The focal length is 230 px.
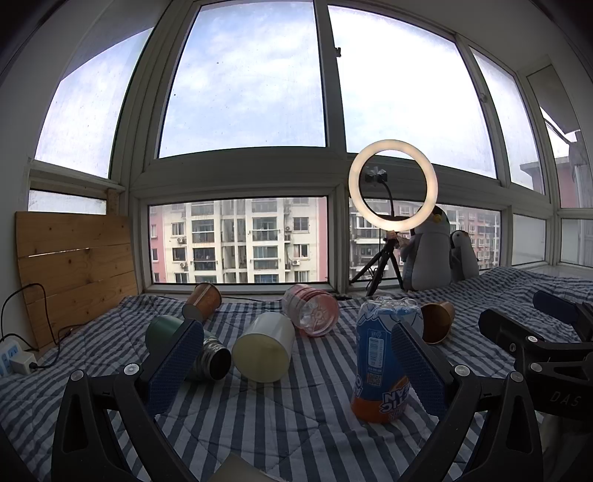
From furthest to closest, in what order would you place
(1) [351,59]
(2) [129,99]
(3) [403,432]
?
1. (1) [351,59]
2. (2) [129,99]
3. (3) [403,432]

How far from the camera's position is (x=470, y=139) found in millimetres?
765

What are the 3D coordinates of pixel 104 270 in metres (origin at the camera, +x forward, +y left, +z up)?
(0.486, 0.561, -0.050)

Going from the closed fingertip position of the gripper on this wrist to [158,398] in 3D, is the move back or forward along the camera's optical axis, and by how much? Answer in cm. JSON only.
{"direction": "back", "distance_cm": 7.2}

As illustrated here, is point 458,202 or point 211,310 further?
point 458,202

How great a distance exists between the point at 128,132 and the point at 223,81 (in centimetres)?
40.6

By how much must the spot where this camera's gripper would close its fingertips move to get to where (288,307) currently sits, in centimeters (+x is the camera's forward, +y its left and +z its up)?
(30.7, 1.7, -7.3)

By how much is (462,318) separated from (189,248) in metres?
0.85

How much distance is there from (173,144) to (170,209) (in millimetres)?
241

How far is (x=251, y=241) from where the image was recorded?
29.93 inches

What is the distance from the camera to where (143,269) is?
0.69 metres

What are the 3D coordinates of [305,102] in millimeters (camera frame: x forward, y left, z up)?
(678, -28, 526)

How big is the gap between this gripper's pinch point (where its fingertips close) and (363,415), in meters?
0.16

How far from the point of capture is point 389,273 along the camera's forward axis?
0.77 m

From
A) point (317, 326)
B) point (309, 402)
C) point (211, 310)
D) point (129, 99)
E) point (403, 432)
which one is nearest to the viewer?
point (403, 432)

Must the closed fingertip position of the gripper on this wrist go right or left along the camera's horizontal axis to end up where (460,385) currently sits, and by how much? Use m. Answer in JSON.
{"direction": "right", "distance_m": 0.057}

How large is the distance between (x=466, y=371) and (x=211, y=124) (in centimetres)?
85.8

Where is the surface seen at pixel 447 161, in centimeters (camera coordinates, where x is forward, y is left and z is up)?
(76.7, -64.5, 39.3)

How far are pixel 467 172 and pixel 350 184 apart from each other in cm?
60.5

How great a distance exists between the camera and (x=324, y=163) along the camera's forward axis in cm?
68.4

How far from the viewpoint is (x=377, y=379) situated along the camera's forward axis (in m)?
0.18

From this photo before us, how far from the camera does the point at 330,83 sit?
26.05 inches

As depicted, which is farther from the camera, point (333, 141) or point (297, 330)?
point (333, 141)

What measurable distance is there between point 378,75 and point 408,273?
815 mm

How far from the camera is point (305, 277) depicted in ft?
2.59

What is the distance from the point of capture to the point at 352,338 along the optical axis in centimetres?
39.1
